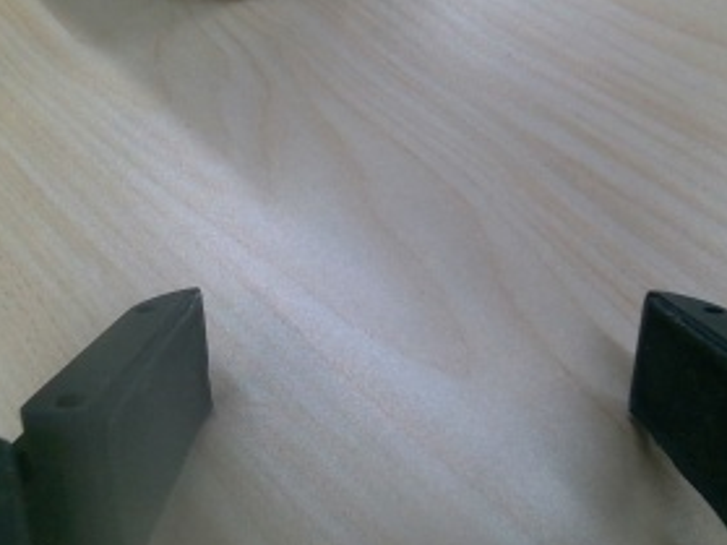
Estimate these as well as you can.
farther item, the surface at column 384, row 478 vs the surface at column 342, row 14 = the surface at column 342, row 14
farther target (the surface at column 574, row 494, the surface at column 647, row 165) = the surface at column 647, row 165
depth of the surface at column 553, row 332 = 110 mm
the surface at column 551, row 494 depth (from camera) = 96 mm
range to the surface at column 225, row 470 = 98 mm
